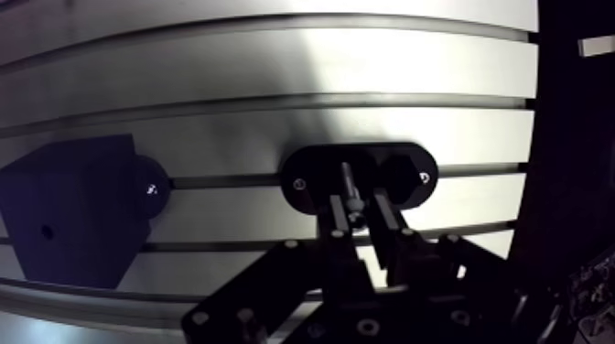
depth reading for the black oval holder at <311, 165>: 21.8 cm
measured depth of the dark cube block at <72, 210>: 15.8 cm
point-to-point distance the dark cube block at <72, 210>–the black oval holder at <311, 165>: 14.3 cm
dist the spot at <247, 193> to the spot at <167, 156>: 5.9 cm
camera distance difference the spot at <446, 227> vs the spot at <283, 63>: 4.3 cm
